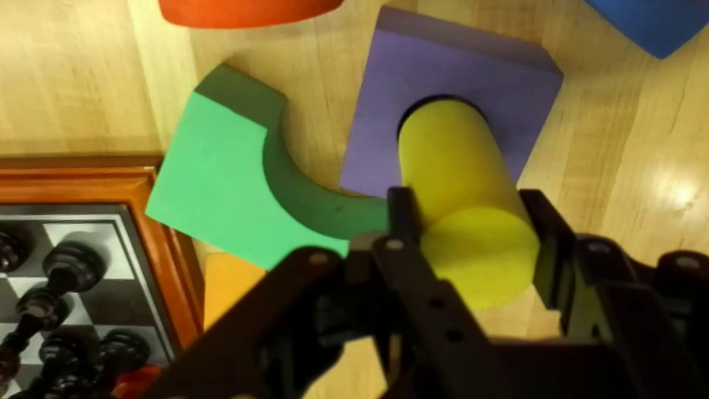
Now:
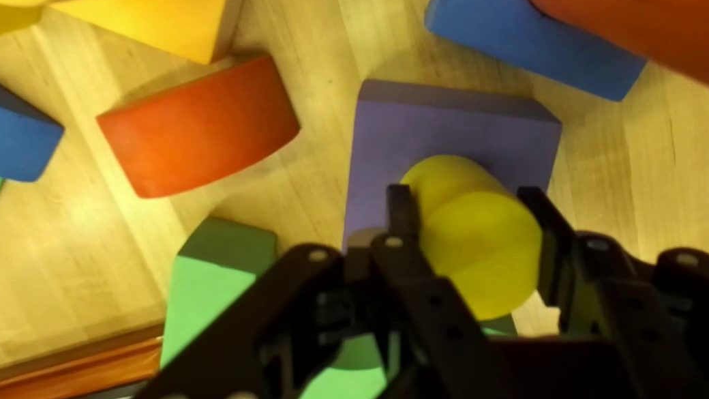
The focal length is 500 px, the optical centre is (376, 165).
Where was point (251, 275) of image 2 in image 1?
[263, 129]
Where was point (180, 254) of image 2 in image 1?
[196, 90]
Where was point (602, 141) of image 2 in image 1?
[618, 94]
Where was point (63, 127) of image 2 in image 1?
out of view
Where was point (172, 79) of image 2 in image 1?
out of view
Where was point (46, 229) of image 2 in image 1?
[48, 29]
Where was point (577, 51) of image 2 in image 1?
[645, 0]
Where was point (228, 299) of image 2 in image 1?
[236, 146]
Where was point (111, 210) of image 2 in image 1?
[124, 28]
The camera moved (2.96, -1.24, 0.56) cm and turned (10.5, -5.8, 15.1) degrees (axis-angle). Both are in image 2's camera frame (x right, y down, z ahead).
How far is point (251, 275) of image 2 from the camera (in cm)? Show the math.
In image 1: (263, 129)
Lens distortion: small
Corrected for the turn = (263, 129) rotated by (-10.5, 5.8, -15.1) degrees = (321, 244)
Parallax in x = 321 - 251 = 70 px
Pixels from centre = 321 - 376 = -55 px
Depth = (focal length × move right - pixels from centre × move ahead) / parallax = (500 × 2.96 - (-55) × 0.56) / 70 = (1480 - (-30.8)) / 70 = 1510.8 / 70 = 21.6 cm
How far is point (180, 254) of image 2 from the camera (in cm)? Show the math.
In image 1: (196, 90)
Lens distortion: small
Corrected for the turn = (196, 90) rotated by (-10.5, 5.8, -15.1) degrees = (250, 223)
Parallax in x = 250 - 180 = 70 px
Pixels from centre = 250 - 376 = -126 px
Depth = (focal length × move right - pixels from centre × move ahead) / parallax = (500 × 2.96 - (-126) × 0.56) / 70 = (1480 - (-70.56)) / 70 = 1550.56 / 70 = 22.2 cm
